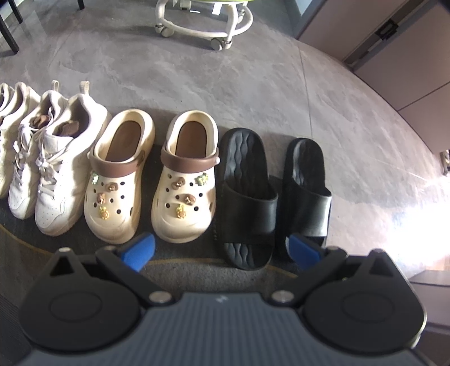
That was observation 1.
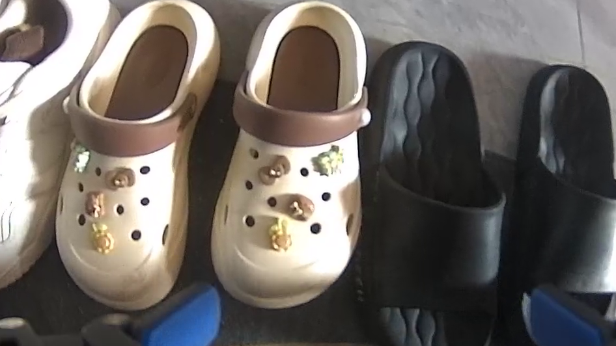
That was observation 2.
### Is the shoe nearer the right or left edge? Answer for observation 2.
Left.

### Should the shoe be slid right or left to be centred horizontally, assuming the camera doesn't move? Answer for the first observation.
Right.

